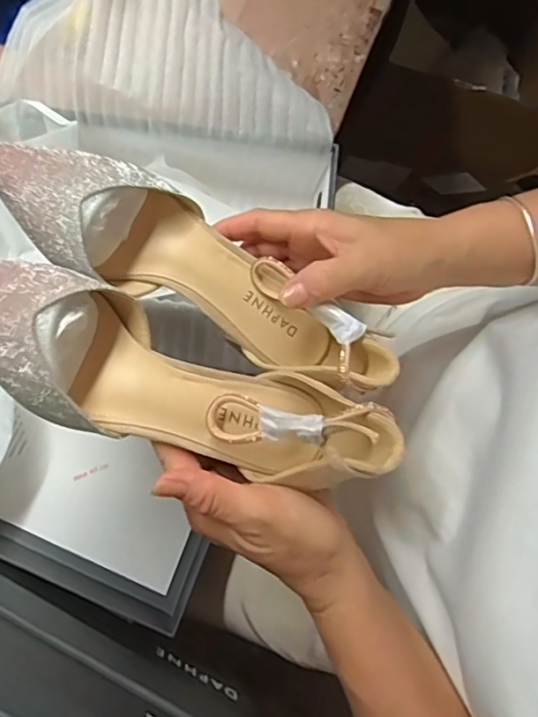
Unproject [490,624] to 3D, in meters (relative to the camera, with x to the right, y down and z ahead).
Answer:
(0.093, 0.112, 0.297)

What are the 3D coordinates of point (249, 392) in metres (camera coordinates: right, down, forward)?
(-0.014, 0.017, 0.353)

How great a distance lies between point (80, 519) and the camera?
1.752 feet

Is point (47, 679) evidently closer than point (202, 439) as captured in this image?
No

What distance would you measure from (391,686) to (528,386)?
0.558 ft

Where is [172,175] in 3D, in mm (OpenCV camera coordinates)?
(-90, -171, 510)

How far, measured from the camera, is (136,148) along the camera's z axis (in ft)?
1.632

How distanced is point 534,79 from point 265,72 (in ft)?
3.128

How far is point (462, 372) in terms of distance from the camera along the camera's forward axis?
41.9 cm

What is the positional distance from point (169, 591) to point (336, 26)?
566 mm

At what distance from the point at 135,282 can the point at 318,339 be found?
124 millimetres

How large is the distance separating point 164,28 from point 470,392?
35.9 centimetres

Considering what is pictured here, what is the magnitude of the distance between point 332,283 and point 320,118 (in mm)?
208

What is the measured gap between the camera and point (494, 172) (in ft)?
3.573

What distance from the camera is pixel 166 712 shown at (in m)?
0.437

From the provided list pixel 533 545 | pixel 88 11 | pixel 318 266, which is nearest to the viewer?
pixel 533 545

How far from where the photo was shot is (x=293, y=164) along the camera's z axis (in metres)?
0.504

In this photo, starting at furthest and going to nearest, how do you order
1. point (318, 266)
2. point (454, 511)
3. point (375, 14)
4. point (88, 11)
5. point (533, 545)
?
point (375, 14) → point (88, 11) → point (454, 511) → point (318, 266) → point (533, 545)

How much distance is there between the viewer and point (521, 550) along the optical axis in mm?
289

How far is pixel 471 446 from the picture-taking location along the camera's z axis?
14.68 inches

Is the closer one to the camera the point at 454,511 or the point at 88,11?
the point at 454,511

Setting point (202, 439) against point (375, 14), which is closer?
point (202, 439)

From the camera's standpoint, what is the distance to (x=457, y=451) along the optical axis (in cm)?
38.5
